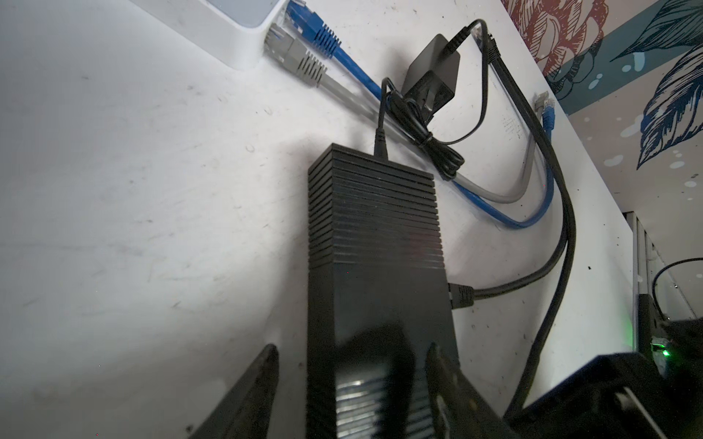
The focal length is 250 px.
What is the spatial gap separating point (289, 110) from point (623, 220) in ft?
1.988

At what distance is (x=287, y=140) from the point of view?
12.6 cm

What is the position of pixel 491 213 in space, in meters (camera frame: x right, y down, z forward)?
(0.118, -0.001, 0.206)

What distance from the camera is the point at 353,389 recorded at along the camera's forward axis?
8.6 centimetres

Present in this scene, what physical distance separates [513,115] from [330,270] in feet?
1.082

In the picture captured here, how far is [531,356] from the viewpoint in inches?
7.17

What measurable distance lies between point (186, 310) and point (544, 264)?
28.0cm

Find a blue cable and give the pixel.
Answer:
(316, 30)

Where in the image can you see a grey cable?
(293, 57)

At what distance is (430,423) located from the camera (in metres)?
0.096

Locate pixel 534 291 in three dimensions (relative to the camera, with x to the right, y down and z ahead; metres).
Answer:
(0.158, 0.062, 0.212)

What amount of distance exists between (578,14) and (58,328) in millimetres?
694

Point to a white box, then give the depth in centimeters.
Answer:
[228,23], 10.4 centimeters

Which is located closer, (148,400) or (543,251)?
(148,400)

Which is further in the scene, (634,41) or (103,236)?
(634,41)

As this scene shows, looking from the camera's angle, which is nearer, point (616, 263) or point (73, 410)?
point (73, 410)

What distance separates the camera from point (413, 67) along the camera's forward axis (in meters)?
0.193

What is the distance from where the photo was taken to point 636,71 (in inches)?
16.05

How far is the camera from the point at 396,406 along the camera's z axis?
9.1 cm

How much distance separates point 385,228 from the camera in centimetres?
11.2
